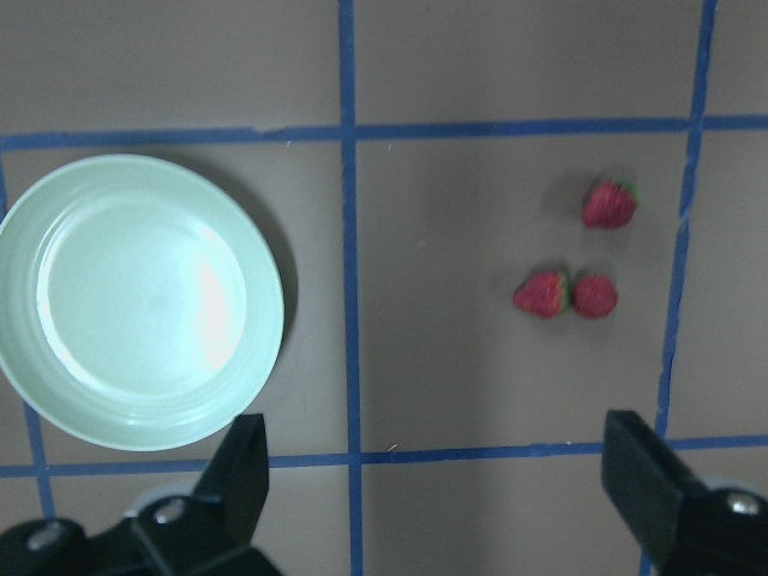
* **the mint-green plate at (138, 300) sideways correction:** Left by 196mm.
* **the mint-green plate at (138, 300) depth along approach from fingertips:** 231mm.
